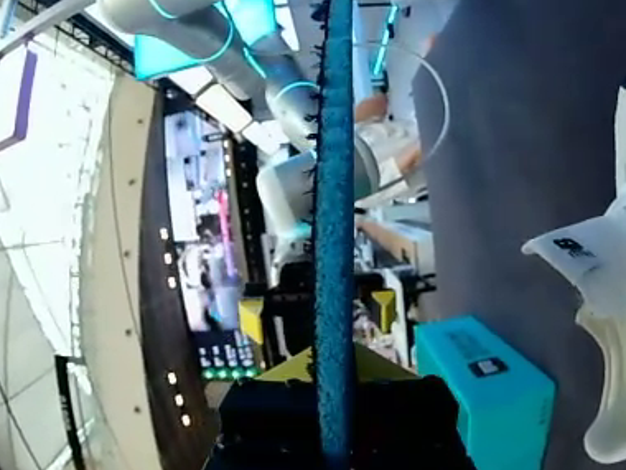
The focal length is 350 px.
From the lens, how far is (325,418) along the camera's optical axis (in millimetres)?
68

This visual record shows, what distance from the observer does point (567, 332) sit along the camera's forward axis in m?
0.352

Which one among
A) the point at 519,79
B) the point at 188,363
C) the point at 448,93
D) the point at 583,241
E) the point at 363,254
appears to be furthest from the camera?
the point at 188,363

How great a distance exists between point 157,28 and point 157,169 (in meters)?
6.330

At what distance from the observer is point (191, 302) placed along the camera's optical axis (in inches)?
257.50

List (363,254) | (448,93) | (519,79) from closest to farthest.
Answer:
(519,79), (448,93), (363,254)

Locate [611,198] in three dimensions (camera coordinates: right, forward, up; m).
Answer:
(0.300, 0.254, 0.031)

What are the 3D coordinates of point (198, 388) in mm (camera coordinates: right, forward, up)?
(-2365, 6380, -3138)

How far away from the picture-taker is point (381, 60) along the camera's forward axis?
425.5cm

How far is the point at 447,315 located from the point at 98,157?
18.495 ft

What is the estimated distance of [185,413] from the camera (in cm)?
577.2

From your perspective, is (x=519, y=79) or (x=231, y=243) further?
(x=231, y=243)

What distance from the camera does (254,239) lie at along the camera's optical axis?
6.832 metres

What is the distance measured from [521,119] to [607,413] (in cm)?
39.9

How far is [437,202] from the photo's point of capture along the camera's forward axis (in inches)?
36.07

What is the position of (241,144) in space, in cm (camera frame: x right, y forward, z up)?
(-144.6, 668.7, 178.3)

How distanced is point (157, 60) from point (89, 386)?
5.078 metres

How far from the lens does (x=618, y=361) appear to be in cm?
17.2

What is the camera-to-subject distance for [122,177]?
5250 mm

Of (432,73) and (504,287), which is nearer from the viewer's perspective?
(504,287)

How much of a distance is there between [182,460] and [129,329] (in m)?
2.799

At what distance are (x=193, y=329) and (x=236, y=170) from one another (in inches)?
128.60

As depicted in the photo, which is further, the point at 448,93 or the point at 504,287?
the point at 448,93
